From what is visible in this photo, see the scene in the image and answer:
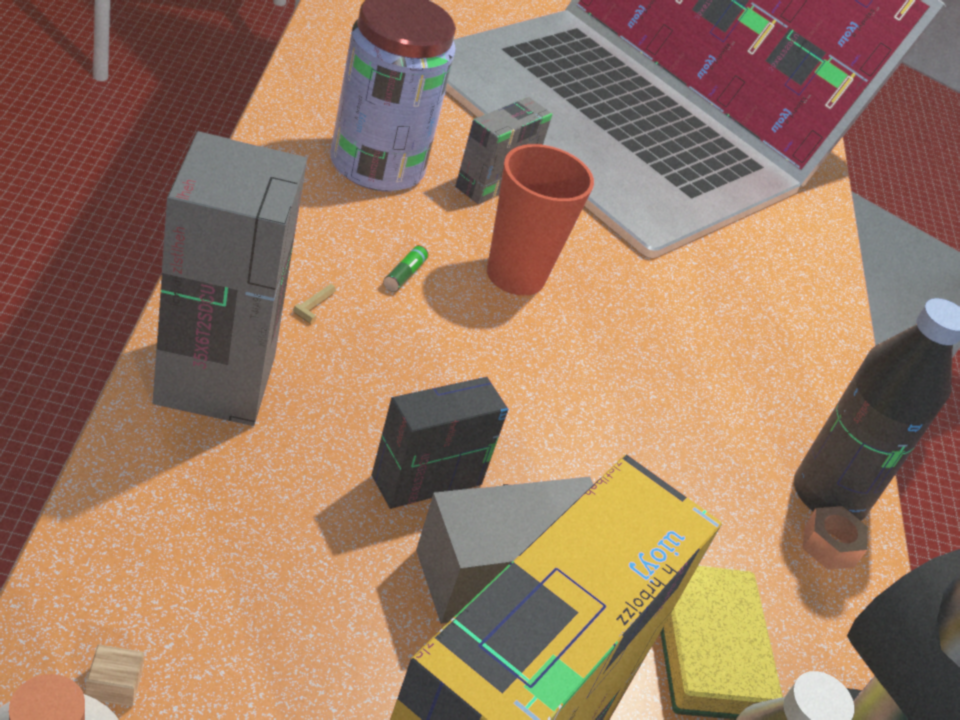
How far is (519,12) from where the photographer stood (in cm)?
135.3

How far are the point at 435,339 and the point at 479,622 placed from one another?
435mm

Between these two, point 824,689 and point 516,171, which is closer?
point 824,689

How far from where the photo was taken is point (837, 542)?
87.3cm

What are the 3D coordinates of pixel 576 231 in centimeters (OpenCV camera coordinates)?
(8.4, -11.1, 109.6)

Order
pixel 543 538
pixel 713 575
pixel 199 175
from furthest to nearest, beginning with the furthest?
pixel 713 575 → pixel 199 175 → pixel 543 538

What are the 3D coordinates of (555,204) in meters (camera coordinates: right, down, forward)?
(0.056, -0.116, 0.942)

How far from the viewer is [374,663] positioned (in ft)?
2.447

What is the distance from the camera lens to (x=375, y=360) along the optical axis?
0.927 meters

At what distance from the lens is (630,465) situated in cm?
63.1

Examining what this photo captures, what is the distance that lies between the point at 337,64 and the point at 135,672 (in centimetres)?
68.5

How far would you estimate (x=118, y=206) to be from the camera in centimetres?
228.5

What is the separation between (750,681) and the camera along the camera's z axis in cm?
76.7

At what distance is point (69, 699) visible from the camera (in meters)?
0.527

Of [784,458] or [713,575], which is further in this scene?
[784,458]

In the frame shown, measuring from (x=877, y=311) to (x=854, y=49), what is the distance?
66.6 centimetres

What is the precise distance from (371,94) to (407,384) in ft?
0.814

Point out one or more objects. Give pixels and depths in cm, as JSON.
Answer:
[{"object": "bottle", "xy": [882, 414], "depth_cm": 84.4}, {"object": "box", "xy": [496, 144], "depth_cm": 104.8}]
